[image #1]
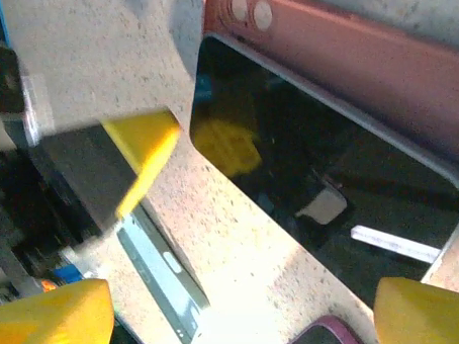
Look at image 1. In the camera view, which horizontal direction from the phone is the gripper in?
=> Left.
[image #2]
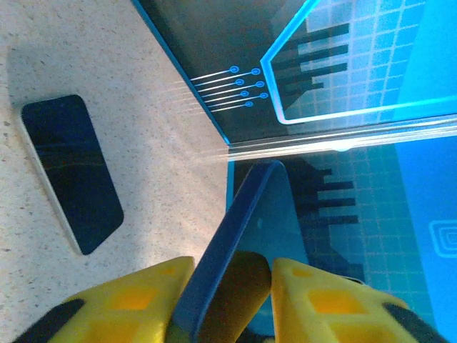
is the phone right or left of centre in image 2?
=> Left.
